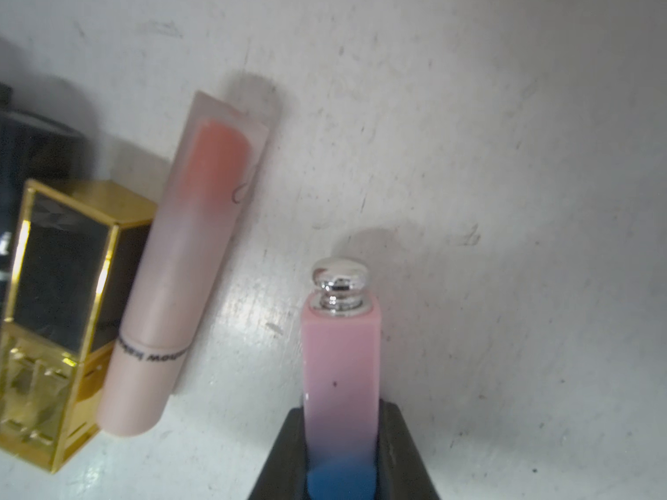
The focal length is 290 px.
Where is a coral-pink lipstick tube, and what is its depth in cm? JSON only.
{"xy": [222, 143], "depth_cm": 6.8}
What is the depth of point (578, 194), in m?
0.077
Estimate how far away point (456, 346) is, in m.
0.089
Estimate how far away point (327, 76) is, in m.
0.075
